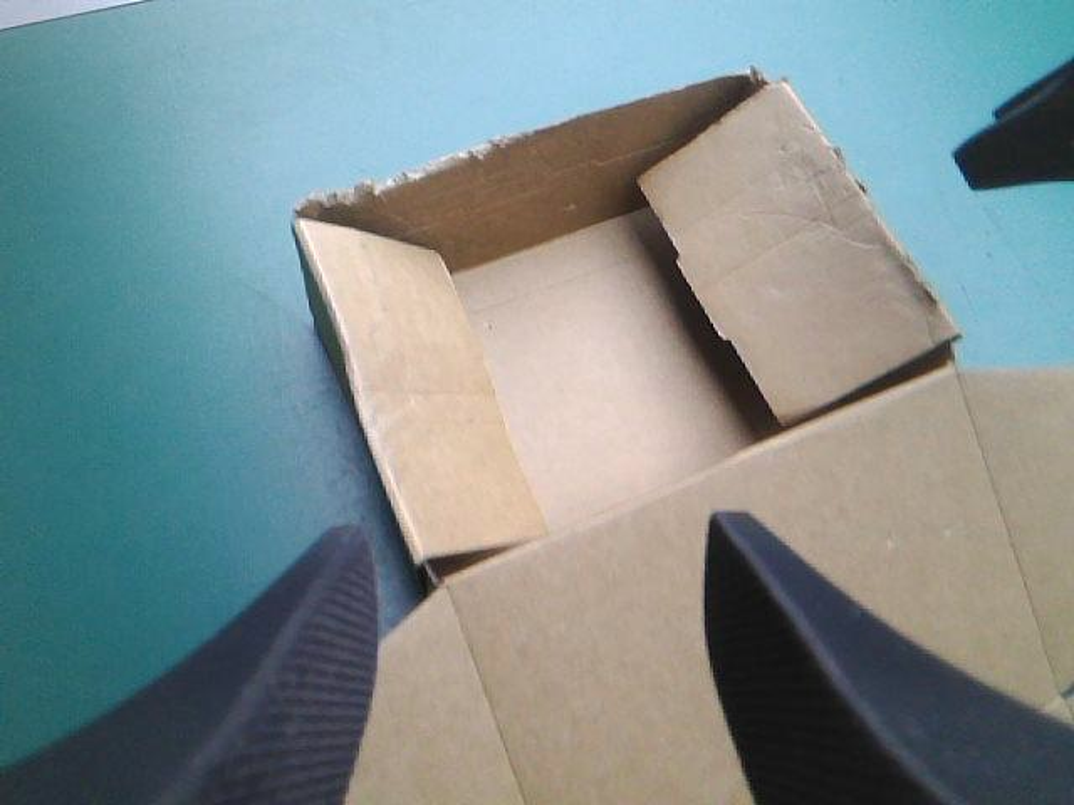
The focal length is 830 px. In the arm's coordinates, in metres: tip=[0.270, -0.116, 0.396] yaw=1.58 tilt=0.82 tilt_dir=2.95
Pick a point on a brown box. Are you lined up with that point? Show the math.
Brown box: at (588, 359)
Spot straight below the gripper: (405, 705)
Error right in the picture: about 0.099 m
Error up in the picture: about 0.185 m
Picture right, in the arm's axes = (cos(yaw), sin(yaw)) = (cos(1.58), sin(1.58)) = (-0.009, 1.000)
Picture up, in the arm's axes = (-sin(yaw), cos(yaw)) = (-1.000, -0.009)
Move = error right * picture right + error up * picture up = 0.099 * (-0.009, 1.000) + 0.185 * (-1.000, -0.009) = (-0.186, 0.097) m
Target = tip + move = (0.270, -0.116) + (-0.186, 0.097) = (0.084, -0.019) m
Distance to move = sqrt((-0.186)^2 + 0.097^2) = 0.210 m
Lined up (within 0.02 m)? 0.210 >= 0.02, so no
